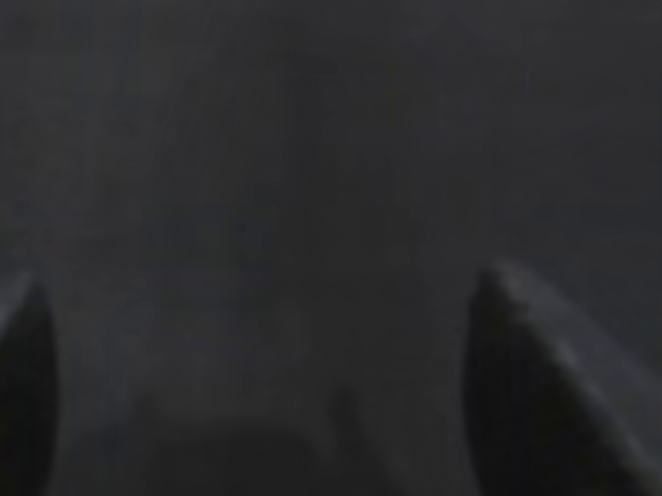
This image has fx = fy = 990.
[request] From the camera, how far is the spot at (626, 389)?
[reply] That's 8.7 centimeters.
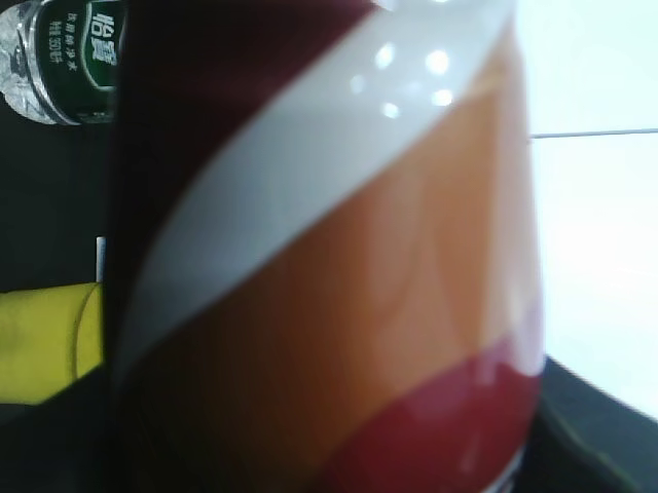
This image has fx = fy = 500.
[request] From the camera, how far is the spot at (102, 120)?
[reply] That's 23.8 centimeters.
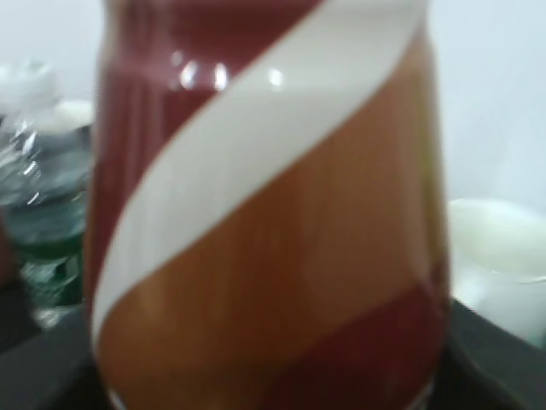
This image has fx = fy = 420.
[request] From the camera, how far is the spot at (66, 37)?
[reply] That's 50.0 centimeters.
